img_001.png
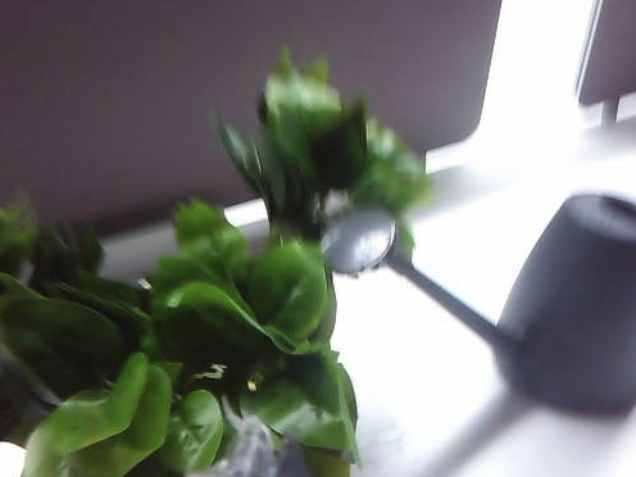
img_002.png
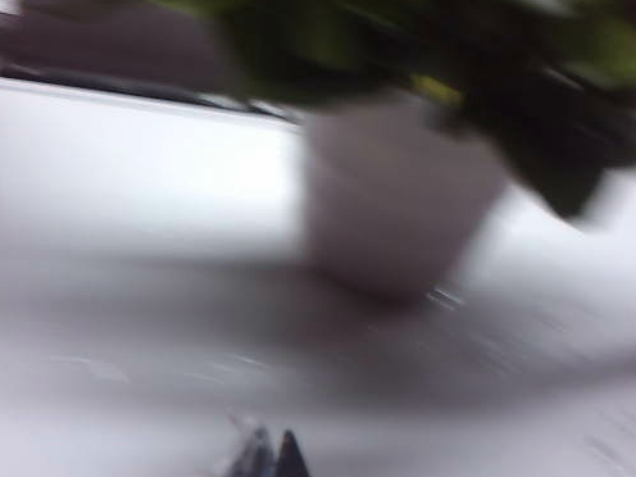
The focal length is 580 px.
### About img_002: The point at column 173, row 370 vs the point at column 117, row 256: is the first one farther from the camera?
No.

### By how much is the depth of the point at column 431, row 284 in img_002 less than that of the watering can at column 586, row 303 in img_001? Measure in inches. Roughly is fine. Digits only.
4

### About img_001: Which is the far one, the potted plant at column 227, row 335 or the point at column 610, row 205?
point at column 610, row 205

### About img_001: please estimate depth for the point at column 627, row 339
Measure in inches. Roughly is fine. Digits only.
19

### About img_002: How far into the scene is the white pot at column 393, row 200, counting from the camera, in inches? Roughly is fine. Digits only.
12

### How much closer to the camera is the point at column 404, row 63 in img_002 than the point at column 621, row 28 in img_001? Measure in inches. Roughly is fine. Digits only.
26

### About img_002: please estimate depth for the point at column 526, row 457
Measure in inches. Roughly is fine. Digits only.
11

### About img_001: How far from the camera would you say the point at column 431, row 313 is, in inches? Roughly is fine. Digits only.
24

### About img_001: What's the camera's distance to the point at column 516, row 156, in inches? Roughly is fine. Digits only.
34

